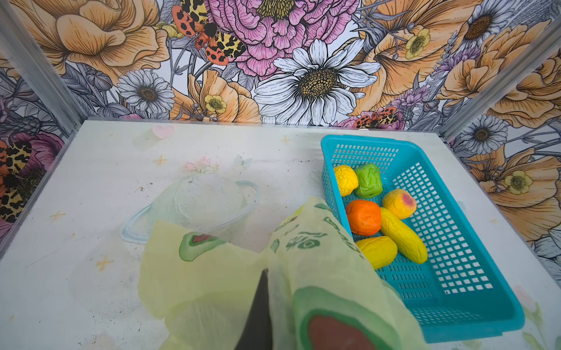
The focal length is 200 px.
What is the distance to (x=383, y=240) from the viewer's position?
1.293 feet

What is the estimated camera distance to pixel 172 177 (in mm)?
453

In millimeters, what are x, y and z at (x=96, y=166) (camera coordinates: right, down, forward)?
(-393, -4, 437)

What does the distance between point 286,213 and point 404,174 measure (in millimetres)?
325

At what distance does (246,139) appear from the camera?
21.95 inches

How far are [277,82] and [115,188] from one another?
0.444 m

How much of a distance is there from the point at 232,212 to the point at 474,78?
2.605 feet

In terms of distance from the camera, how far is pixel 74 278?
32.0cm

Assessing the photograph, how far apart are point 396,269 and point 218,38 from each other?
1.971ft

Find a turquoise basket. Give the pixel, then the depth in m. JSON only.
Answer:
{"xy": [455, 318], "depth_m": 0.303}

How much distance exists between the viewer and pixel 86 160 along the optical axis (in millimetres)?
441

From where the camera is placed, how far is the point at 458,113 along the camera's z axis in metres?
0.691

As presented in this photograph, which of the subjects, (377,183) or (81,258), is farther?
(377,183)

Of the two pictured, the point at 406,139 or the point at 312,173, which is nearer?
the point at 312,173

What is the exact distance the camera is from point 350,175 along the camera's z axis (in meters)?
0.446

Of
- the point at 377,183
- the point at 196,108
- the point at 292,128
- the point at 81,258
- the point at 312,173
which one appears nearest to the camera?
the point at 81,258

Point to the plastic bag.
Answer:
[212, 273]

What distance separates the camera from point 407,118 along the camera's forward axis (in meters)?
0.691

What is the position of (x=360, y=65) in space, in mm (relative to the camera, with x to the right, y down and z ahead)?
(230, -254, 518)
